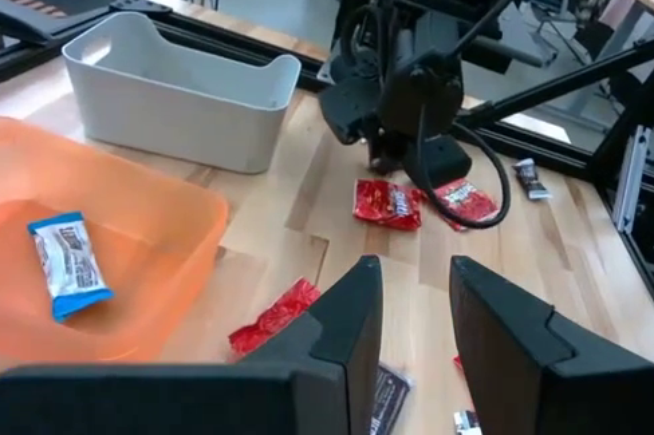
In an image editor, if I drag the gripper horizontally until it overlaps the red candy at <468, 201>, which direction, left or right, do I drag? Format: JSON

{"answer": "right"}

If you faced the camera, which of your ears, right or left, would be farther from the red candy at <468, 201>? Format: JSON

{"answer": "right"}

